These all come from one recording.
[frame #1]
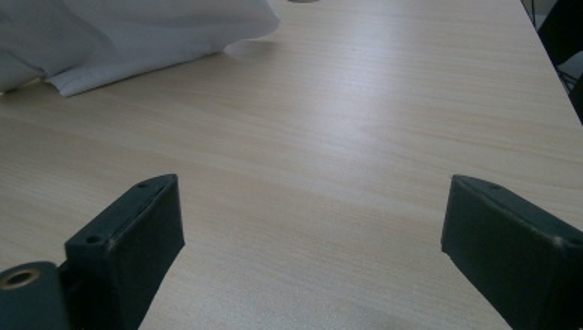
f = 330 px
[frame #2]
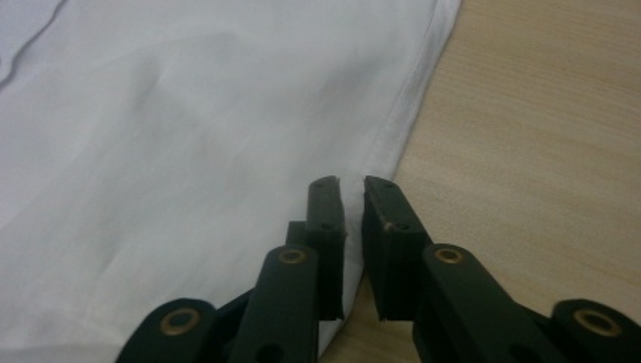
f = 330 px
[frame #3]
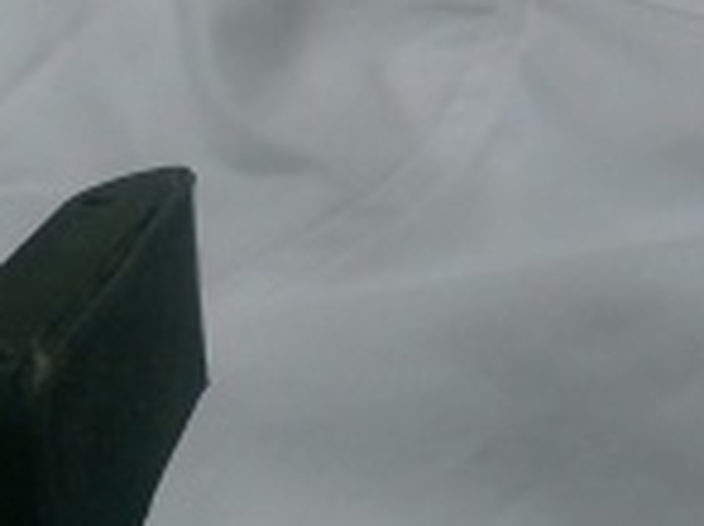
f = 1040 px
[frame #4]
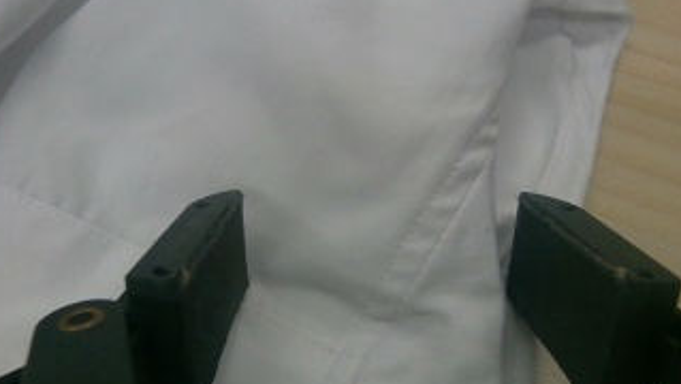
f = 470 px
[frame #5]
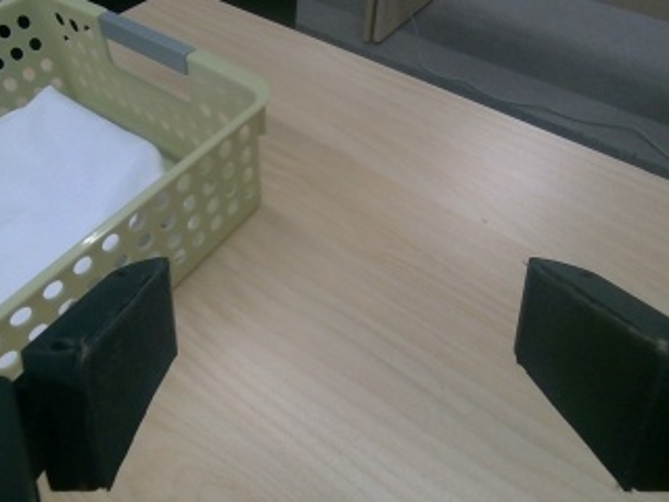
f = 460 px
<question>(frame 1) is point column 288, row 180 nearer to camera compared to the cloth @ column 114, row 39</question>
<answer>yes</answer>
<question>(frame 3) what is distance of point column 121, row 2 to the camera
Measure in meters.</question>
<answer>0.169 m</answer>
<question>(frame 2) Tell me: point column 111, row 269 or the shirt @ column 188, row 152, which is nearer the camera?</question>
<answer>point column 111, row 269</answer>
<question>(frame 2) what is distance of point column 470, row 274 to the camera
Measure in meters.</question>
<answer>0.060 m</answer>
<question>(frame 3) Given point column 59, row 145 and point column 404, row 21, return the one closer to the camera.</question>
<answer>point column 59, row 145</answer>
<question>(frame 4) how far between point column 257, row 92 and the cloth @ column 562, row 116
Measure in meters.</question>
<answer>0.072 m</answer>
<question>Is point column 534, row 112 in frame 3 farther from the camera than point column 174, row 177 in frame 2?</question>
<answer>yes</answer>
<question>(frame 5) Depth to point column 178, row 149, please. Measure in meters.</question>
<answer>0.319 m</answer>
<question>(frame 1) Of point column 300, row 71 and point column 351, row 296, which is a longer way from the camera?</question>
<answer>point column 300, row 71</answer>
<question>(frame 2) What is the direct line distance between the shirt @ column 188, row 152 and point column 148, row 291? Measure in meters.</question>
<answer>0.053 m</answer>
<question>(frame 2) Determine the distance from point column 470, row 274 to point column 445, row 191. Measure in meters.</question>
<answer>0.061 m</answer>
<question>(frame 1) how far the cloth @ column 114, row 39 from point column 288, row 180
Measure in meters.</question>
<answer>0.198 m</answer>
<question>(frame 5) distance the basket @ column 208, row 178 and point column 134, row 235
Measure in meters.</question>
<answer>0.049 m</answer>
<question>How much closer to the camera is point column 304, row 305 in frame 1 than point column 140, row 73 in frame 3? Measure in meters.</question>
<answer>0.042 m</answer>
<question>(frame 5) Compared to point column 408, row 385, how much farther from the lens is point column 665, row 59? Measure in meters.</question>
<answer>1.502 m</answer>
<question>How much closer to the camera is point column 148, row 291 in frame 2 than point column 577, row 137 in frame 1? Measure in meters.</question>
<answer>0.106 m</answer>
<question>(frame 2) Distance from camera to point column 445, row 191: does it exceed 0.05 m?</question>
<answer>yes</answer>
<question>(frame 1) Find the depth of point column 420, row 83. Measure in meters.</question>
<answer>0.250 m</answer>
